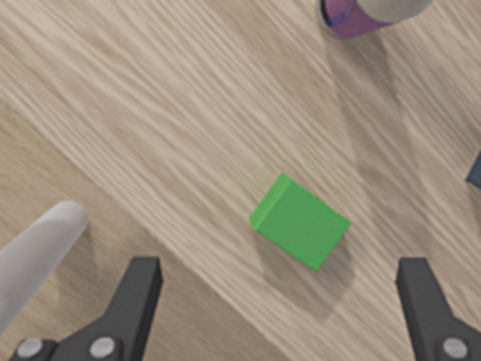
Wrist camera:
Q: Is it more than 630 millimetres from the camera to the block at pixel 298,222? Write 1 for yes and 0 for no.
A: 0
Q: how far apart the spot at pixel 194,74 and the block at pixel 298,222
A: approx 127 millimetres
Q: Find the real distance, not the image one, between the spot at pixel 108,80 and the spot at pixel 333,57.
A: Somewhere around 161 millimetres.
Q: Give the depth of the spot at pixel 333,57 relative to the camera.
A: It's about 348 millimetres away.
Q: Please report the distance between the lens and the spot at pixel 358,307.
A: Around 385 millimetres.
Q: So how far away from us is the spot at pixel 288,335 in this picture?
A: The camera is 383 millimetres from the spot at pixel 288,335.
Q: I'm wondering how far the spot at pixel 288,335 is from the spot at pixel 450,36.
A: Roughly 265 millimetres.
